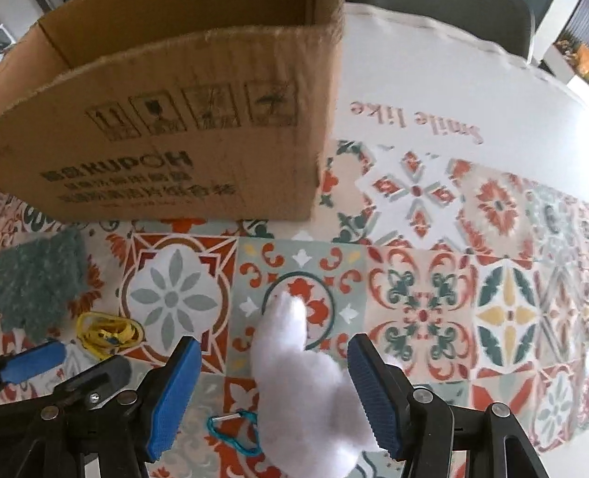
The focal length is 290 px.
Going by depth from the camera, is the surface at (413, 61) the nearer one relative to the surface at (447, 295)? no
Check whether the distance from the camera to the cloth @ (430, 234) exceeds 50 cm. no
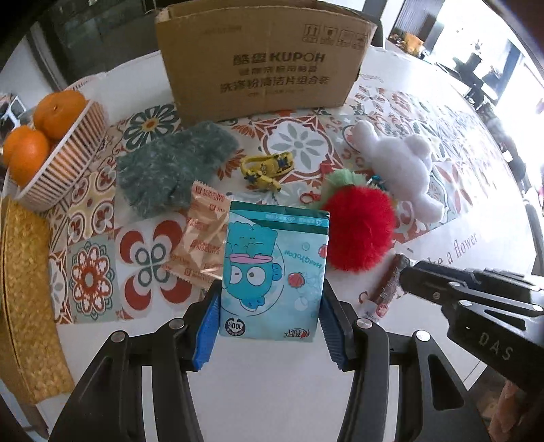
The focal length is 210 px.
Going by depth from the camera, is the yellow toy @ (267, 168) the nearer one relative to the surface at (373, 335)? no
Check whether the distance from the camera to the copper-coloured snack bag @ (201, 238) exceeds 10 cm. yes
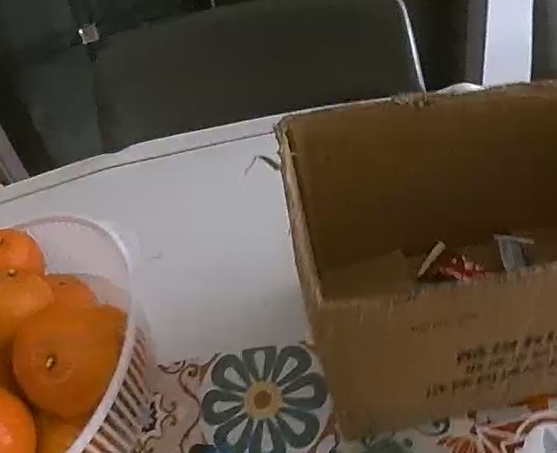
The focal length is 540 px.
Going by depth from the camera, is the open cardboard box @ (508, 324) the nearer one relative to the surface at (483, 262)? yes
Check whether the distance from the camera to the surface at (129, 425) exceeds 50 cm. no
